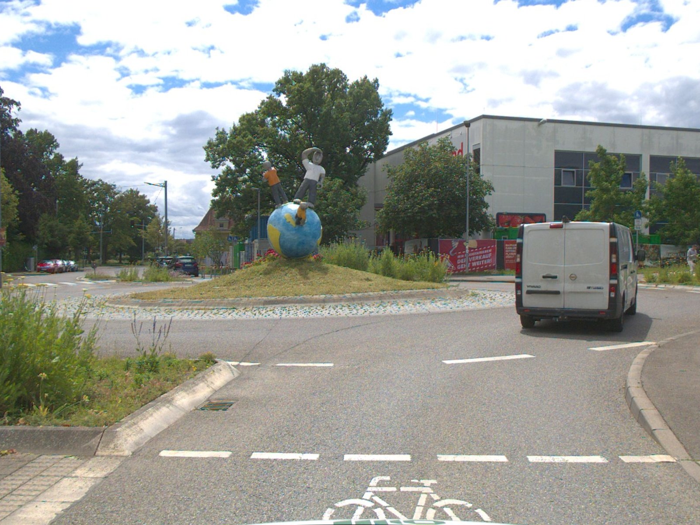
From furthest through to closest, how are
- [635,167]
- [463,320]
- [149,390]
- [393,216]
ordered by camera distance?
[635,167] > [393,216] > [463,320] > [149,390]

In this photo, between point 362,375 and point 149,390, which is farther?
point 362,375

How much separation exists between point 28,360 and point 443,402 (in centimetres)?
402

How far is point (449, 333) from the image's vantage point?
41.2 feet

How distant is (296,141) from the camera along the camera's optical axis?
58.5 metres

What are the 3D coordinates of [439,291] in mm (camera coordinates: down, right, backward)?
(781, 2526, -20010)

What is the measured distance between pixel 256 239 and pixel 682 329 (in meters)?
55.8

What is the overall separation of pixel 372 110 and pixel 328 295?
4147 centimetres

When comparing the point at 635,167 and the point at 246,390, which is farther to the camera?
the point at 635,167

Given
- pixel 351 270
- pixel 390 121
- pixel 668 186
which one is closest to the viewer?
pixel 351 270

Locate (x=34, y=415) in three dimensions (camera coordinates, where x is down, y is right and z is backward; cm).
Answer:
(128, -276, -619)

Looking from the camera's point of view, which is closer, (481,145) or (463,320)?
(463,320)

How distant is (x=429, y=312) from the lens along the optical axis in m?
16.2

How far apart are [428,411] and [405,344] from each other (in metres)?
4.41

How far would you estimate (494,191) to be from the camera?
48.8 meters

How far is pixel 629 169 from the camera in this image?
51.8 meters

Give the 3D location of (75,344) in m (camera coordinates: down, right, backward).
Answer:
(0.72, -2.55, -6.57)

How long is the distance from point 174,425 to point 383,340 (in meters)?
5.95

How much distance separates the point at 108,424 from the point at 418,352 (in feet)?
18.0

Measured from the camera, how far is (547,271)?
494 inches

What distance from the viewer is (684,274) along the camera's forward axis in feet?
93.4

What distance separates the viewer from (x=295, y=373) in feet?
29.0

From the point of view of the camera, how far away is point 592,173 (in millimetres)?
43084
